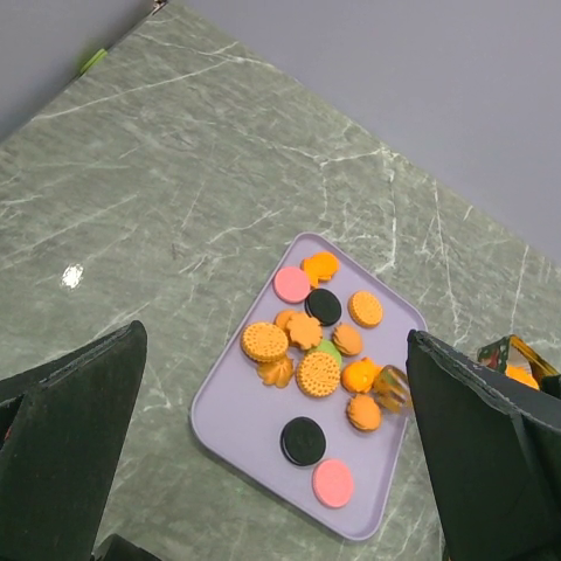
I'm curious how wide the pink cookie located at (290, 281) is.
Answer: roughly 42 mm
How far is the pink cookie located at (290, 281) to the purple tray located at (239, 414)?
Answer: Close to 169 mm.
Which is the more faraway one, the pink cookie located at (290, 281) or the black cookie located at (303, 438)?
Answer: The pink cookie sits farther back.
